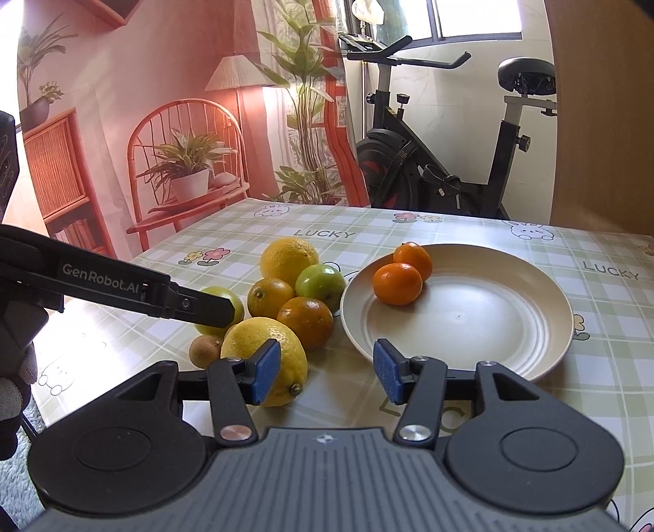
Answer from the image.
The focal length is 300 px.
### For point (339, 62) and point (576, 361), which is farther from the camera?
Point (339, 62)

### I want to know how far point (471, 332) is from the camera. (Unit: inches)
8.4 in

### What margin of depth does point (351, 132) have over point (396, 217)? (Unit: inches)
28.4 in

